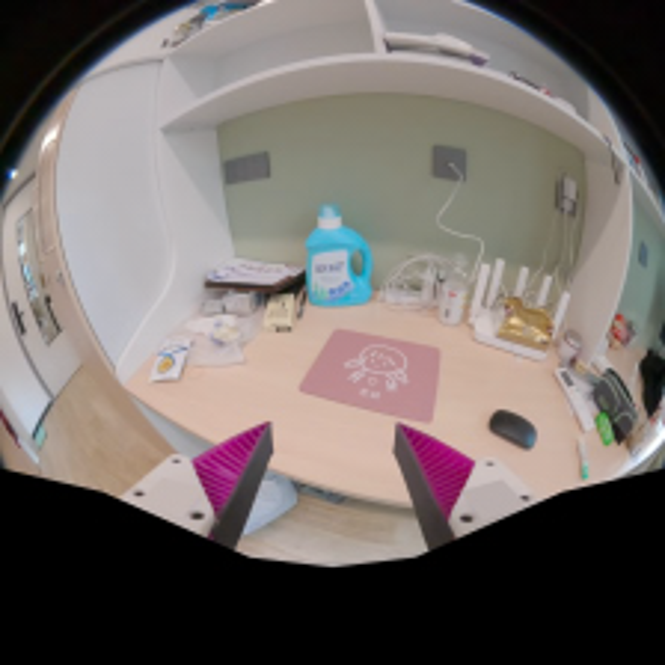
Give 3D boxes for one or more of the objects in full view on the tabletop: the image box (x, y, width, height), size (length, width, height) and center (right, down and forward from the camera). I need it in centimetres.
- black computer mouse: [490, 410, 47, 38], [10.8, 5.1, 2.4], [33.2, 18.0, 35.9] cm

